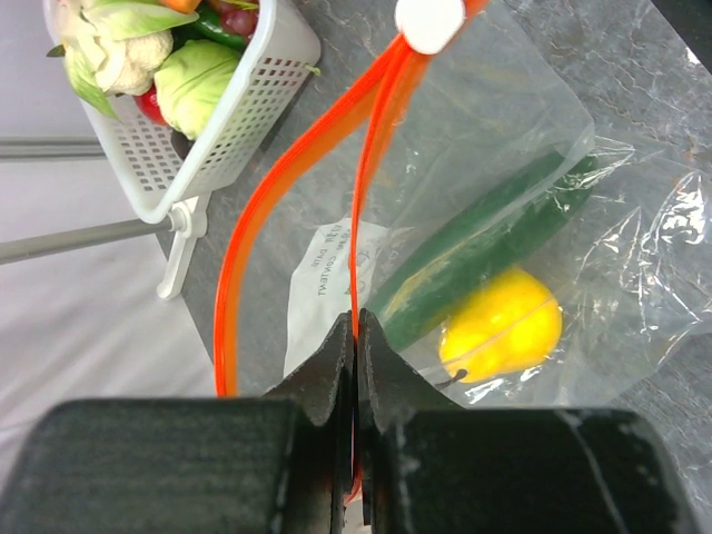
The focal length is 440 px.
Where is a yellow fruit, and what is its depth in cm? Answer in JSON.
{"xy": [503, 326], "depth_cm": 24.8}
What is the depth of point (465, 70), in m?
0.315
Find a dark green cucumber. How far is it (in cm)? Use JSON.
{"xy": [491, 238], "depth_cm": 23.8}
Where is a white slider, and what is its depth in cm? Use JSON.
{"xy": [428, 20], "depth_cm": 10.5}
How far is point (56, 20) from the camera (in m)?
0.374
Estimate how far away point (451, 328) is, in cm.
25.1
